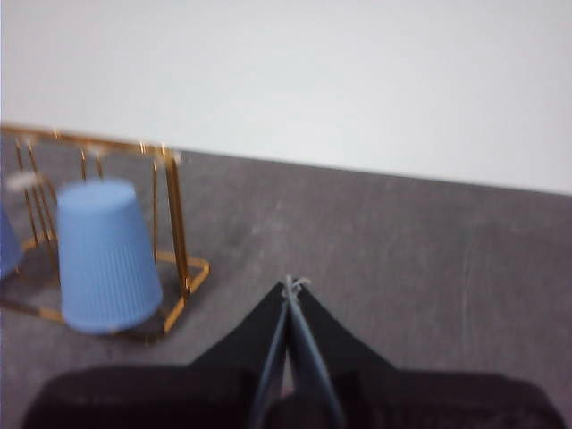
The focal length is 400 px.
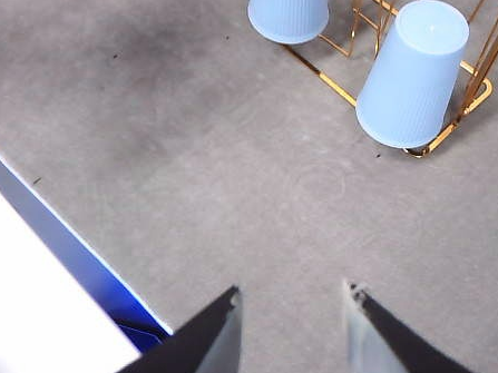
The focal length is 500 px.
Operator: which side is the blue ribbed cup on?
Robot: right
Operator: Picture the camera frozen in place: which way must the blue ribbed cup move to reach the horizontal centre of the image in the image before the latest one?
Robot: right
